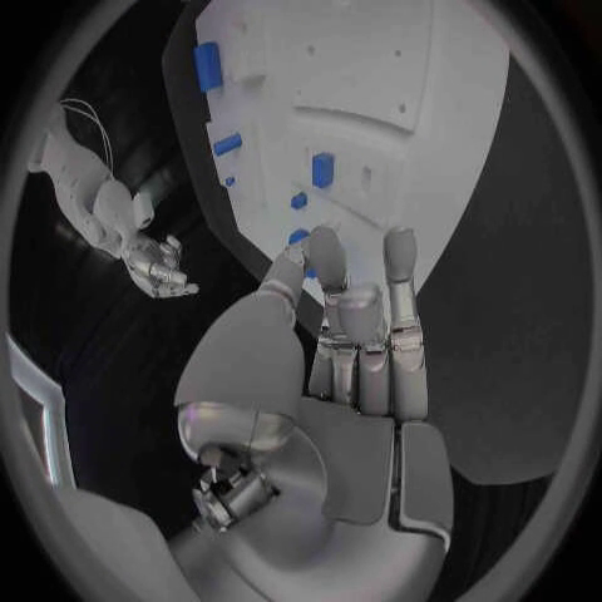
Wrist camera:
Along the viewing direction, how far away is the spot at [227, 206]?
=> 14.1 inches
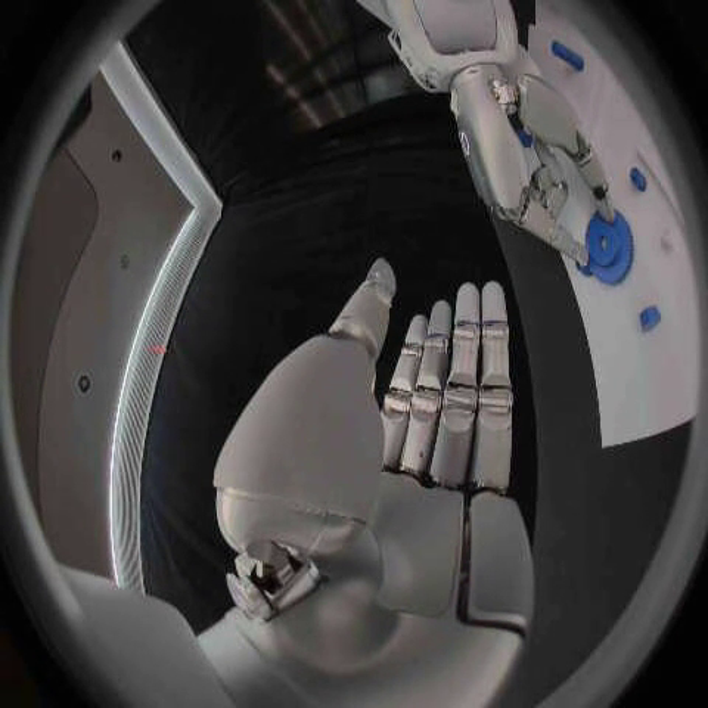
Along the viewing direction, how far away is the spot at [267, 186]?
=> 46.9 inches
